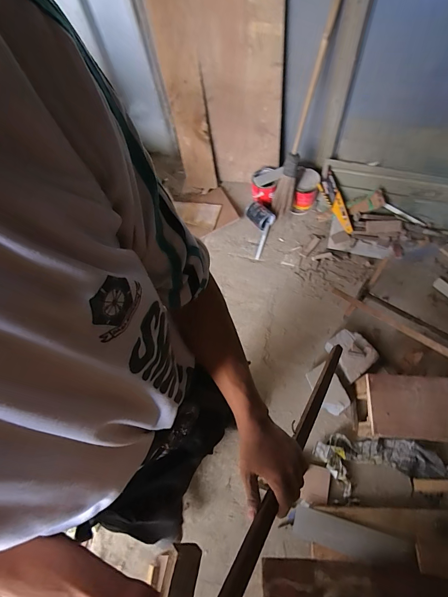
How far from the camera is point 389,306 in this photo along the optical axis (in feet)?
4.56

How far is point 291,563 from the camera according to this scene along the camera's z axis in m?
0.99

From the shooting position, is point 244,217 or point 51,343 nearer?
point 51,343

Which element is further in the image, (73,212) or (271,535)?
(271,535)

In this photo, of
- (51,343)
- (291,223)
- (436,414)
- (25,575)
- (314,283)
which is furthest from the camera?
(291,223)

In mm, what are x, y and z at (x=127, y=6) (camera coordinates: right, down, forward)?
(-383, -1188, 1365)

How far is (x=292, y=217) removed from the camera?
1.77m

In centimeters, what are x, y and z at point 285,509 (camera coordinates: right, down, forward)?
(8.7, 29.6, 41.5)

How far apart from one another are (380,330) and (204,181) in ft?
4.22

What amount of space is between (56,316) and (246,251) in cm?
157.4

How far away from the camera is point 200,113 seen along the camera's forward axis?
159.3 centimetres

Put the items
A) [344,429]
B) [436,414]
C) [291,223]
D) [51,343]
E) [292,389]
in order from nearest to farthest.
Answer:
[51,343] < [436,414] < [344,429] < [292,389] < [291,223]

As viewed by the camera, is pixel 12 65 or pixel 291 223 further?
pixel 291 223

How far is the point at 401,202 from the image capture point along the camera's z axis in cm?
163.2

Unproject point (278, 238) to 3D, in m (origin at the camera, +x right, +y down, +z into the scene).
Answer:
(0.312, -0.331, 1.736)

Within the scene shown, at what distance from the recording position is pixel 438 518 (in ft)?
3.48

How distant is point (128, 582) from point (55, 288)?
369 mm

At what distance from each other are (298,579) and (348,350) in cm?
84.9

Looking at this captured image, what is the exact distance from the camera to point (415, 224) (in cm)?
162.9

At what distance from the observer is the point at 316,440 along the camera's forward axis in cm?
125.8

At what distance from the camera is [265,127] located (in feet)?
5.21

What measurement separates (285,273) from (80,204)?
151.0 cm

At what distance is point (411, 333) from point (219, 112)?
4.529 ft
